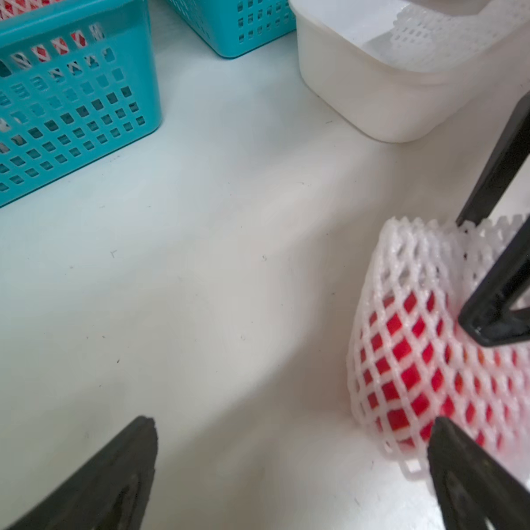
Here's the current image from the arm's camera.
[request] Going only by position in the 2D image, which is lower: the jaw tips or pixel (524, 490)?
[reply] In the 2D image, pixel (524, 490) appears lower than the jaw tips.
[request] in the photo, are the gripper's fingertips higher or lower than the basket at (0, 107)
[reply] In the photo, the gripper's fingertips appear lower than the basket at (0, 107).
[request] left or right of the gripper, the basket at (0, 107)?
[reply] That's left.
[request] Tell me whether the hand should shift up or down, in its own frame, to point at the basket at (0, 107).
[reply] You'd move up.
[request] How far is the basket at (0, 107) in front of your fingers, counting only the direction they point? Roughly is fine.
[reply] That'd be 13cm.
